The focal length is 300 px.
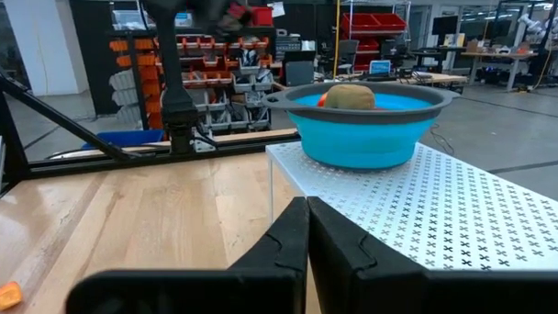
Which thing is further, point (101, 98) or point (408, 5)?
point (408, 5)

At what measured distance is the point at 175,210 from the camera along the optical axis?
53.5cm

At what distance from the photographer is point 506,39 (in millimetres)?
5552

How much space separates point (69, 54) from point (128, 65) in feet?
9.734

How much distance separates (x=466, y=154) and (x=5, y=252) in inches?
141.38

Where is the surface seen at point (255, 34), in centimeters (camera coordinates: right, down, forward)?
(-18.1, -94.2, 226.9)

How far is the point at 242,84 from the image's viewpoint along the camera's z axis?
230.2 cm

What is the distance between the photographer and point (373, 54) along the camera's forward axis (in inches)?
178.90

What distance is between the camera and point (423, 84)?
2747 millimetres

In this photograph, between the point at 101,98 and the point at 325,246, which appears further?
the point at 101,98

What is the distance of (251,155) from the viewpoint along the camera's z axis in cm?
78.1

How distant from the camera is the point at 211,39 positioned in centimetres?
223.9

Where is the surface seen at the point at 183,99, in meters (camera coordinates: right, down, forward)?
(-0.231, -0.138, 0.709)

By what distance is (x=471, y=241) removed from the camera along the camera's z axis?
0.231 meters

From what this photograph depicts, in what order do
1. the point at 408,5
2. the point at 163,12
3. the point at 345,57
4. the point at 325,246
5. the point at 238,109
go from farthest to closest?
1. the point at 408,5
2. the point at 345,57
3. the point at 238,109
4. the point at 163,12
5. the point at 325,246

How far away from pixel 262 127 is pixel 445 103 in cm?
218.1

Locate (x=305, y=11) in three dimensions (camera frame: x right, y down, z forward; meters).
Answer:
(0.414, -2.313, 4.696)

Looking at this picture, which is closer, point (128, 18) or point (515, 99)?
point (128, 18)

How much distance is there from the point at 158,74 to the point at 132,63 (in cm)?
23.9

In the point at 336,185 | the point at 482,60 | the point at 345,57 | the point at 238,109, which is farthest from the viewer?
the point at 482,60

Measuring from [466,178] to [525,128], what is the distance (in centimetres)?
475.9

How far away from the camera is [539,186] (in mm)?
2451

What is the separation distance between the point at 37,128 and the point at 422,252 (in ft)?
15.535
